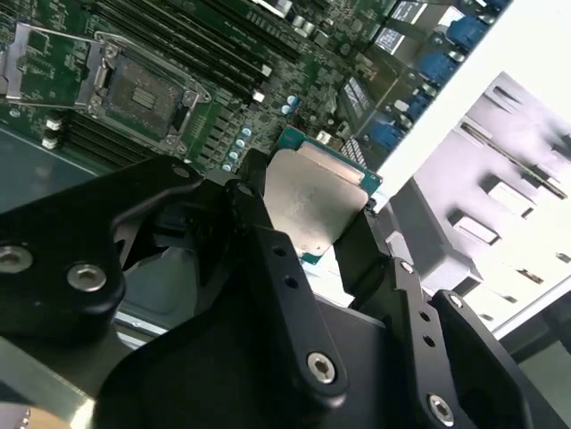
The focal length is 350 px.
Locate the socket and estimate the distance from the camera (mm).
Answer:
[144, 88], 303 mm

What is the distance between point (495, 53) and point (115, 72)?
0.280m

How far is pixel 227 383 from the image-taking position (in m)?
0.061

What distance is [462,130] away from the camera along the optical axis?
30.7cm

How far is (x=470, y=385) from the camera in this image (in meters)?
0.092

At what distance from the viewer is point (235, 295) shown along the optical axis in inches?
3.21

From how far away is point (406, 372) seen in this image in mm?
73

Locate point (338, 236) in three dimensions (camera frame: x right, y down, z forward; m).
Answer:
(0.023, 0.010, 0.150)

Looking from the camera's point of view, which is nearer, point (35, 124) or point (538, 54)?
point (538, 54)

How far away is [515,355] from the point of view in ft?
5.707

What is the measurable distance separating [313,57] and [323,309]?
253 millimetres

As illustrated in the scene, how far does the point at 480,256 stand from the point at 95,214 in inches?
16.94

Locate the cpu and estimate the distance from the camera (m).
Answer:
(311,197), 0.140 m

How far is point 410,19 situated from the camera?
10.72 inches

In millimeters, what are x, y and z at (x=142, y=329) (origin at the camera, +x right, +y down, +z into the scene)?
(-98, 81, 243)

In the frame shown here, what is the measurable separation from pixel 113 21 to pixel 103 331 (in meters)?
0.294

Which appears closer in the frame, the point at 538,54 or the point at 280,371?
the point at 280,371

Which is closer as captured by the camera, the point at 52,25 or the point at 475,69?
the point at 475,69

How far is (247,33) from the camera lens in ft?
0.915
